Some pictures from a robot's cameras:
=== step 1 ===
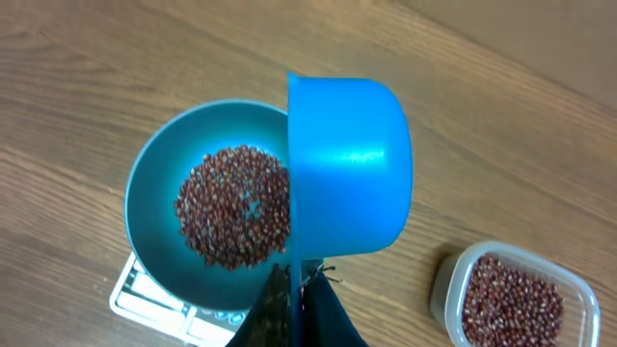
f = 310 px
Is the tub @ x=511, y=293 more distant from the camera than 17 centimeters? yes
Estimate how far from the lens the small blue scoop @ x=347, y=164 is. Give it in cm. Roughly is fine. 9
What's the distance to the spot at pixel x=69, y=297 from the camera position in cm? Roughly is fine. 30
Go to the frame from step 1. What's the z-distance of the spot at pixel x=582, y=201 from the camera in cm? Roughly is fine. 42
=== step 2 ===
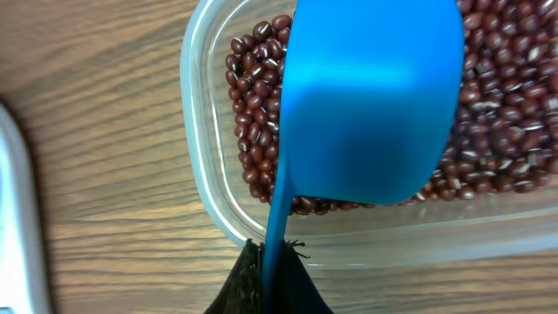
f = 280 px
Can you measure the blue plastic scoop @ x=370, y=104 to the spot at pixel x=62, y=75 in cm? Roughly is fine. 21
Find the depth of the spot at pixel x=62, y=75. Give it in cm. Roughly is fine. 19
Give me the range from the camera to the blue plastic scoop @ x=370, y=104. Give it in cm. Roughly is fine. 8
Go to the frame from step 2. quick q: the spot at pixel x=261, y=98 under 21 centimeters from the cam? yes
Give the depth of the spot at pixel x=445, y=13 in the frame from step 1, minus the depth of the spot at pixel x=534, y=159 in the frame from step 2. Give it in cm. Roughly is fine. 33
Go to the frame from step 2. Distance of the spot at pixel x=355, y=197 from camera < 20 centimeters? yes
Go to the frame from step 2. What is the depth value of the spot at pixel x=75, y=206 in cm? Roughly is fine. 19
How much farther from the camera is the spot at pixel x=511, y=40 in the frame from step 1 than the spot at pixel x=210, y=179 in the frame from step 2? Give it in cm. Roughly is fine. 28
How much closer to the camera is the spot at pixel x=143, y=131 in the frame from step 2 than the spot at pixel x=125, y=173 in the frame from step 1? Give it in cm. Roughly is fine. 14
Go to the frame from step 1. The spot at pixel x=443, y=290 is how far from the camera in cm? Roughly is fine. 33
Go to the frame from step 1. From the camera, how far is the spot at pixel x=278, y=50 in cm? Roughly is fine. 39
